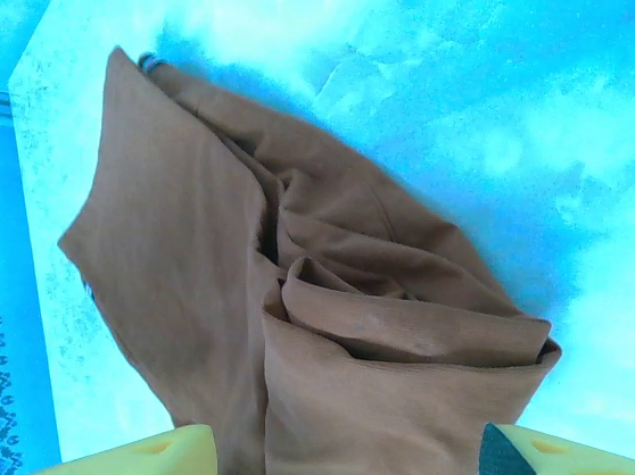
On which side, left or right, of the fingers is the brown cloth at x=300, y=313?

left

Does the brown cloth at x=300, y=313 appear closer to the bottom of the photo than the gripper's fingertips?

no

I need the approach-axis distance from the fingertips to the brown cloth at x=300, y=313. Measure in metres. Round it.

0.09

